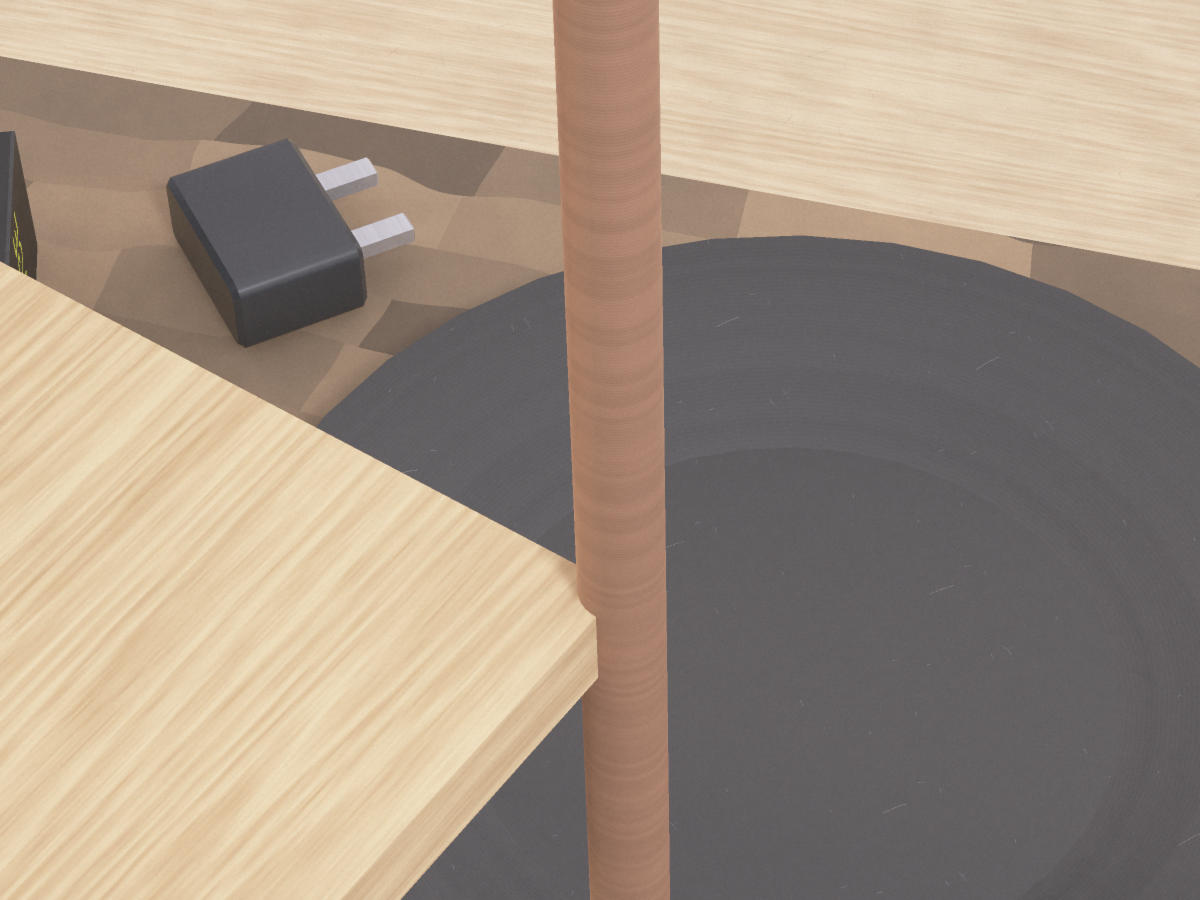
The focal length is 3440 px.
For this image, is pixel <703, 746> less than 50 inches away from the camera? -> yep
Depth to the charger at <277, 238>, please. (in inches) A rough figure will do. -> I'd say 32 inches.
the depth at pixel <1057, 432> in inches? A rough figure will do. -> Roughly 31 inches.
